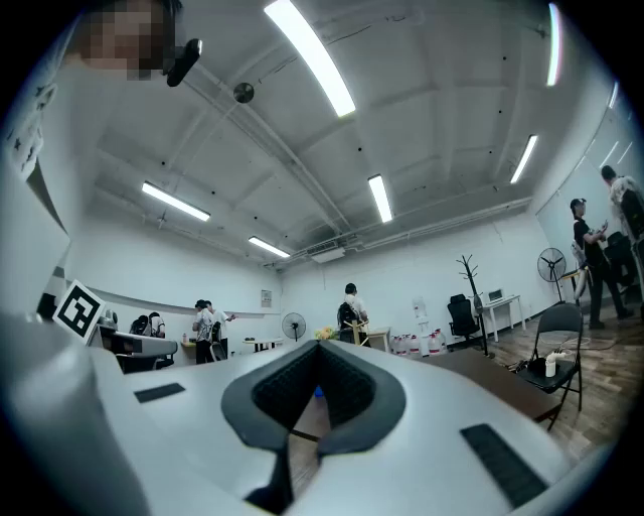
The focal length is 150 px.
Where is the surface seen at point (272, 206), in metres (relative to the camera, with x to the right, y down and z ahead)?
(-1.009, -1.202, 2.938)

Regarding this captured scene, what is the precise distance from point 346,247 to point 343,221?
679 millimetres

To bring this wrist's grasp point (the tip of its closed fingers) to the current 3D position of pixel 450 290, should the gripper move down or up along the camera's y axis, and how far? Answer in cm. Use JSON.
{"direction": "down", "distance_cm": 51.6}

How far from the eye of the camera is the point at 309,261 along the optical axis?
4.922 m

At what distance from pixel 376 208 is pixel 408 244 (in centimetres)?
119.5

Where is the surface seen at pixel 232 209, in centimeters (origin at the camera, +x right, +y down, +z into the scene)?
(-178.3, -111.9, 272.6)

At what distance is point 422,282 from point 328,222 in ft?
8.350

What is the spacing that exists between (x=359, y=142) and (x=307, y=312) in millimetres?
4259

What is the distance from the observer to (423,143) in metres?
2.022

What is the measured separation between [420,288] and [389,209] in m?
1.938

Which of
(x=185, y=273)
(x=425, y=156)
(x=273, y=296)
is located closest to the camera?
(x=425, y=156)

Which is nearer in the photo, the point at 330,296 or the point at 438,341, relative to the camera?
the point at 438,341

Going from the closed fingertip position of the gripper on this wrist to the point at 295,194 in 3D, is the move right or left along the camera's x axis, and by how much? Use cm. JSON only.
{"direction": "left", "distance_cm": 48.9}

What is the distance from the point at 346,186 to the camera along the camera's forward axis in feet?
9.418

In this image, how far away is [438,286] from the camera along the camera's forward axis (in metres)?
2.863

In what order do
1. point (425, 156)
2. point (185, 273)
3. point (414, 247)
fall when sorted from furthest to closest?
point (414, 247) → point (185, 273) → point (425, 156)

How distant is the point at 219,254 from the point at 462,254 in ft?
19.280

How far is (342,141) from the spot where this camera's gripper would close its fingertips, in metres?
2.800

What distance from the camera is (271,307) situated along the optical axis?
14.923ft

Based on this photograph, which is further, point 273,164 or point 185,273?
point 185,273

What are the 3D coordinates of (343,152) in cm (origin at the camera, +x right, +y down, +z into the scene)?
(37.6, -187.6, 220.5)

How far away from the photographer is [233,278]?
371.7 cm

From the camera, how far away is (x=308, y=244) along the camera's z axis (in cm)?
446.2

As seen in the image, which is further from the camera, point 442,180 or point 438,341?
point 442,180

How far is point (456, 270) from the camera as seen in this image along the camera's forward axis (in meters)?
2.731

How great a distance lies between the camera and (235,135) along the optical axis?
1.572 m

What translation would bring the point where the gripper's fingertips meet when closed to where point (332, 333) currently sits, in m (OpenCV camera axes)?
(0.079, 0.381, 0.808)
